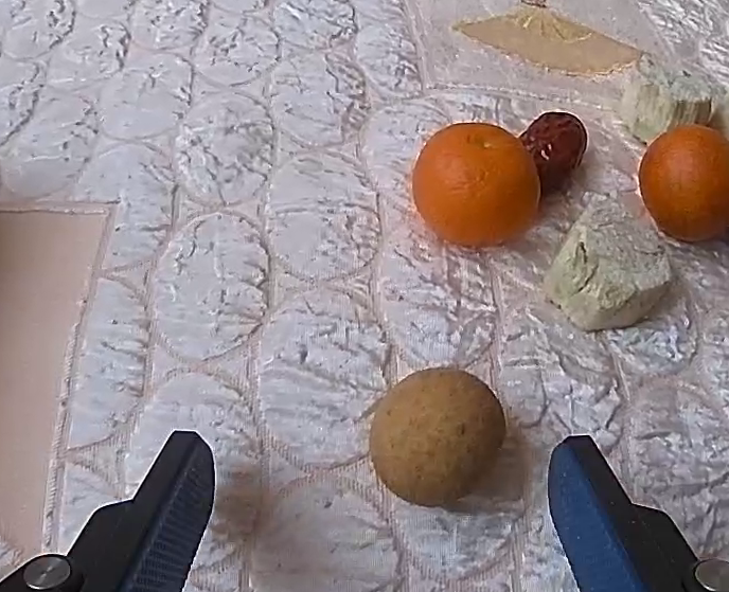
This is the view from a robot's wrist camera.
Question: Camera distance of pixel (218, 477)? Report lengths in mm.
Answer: Its depth is about 132 millimeters.

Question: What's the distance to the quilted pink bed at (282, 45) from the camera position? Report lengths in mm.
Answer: That's 211 millimeters.

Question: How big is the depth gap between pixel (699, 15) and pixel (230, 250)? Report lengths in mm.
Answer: Something like 85 millimeters.

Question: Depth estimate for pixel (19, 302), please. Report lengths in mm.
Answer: That's 151 millimeters.

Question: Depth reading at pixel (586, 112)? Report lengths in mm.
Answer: That's 202 millimeters.

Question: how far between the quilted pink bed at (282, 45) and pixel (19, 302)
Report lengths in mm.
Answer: Roughly 122 millimeters.

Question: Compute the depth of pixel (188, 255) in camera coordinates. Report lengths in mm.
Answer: I'd estimate 161 millimeters.

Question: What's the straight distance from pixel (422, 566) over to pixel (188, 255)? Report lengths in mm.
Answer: About 93 millimeters apart.

